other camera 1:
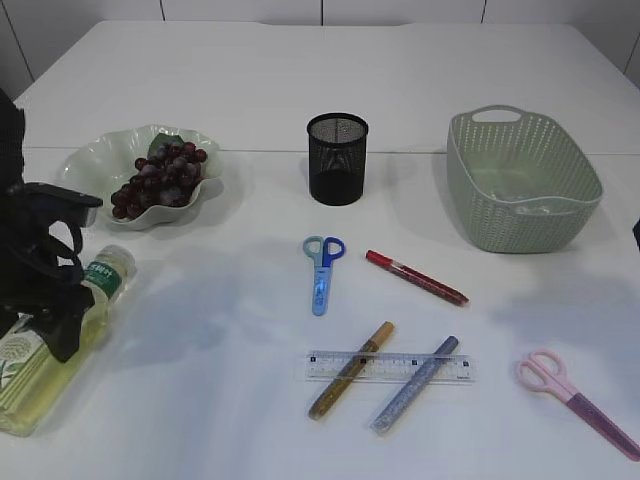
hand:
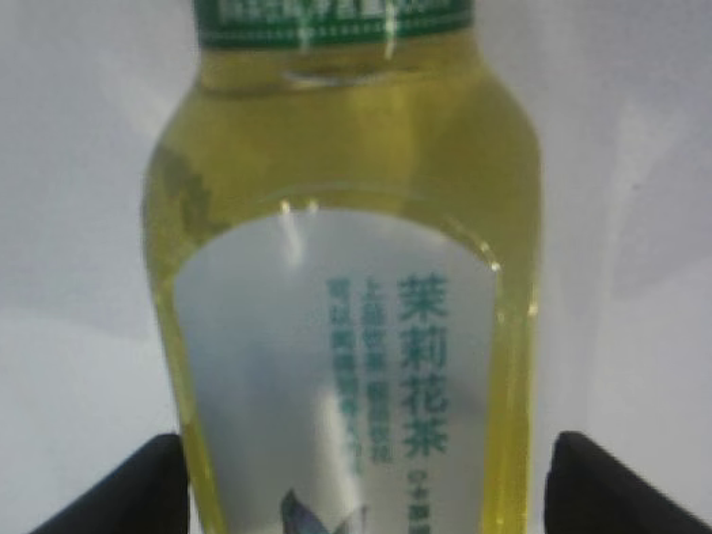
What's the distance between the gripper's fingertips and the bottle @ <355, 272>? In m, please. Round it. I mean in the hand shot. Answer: 0.05 metres
